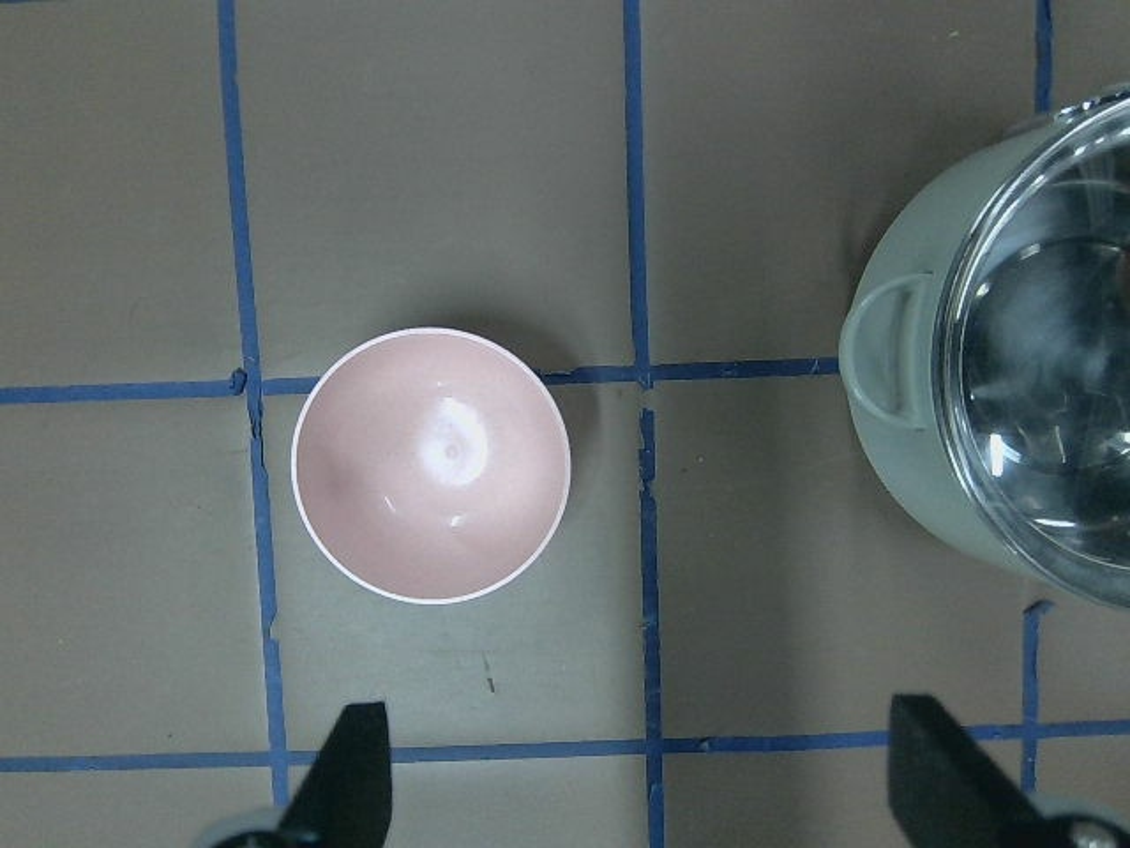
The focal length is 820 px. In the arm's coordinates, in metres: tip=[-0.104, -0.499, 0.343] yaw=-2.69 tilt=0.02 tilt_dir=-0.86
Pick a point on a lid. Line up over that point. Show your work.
Lid: at (1033, 331)
Spot straight below the gripper: (593, 473)
Offset right in the image ≈ 0.241 m
Offset up in the image ≈ 0.083 m
Image right, in the arm's axes = (cos(yaw), sin(yaw)) = (cos(-2.69), sin(-2.69)) = (-0.900, -0.436)
Image up, in the arm's axes = (-sin(yaw), cos(yaw)) = (0.436, -0.900)
Move = offset right * image right + offset up * image up = 0.241 * (-0.900, -0.436) + 0.083 * (0.436, -0.900) = (-0.181, -0.180) m
New position = tip + move = (-0.104, -0.499) + (-0.181, -0.180) = (-0.285, -0.679) m
Length of the move = sqrt((-0.181)^2 + (-0.180)^2) = 0.255 m
Lined up to begin with (within 0.02 m)? 0.255 >= 0.02, so no
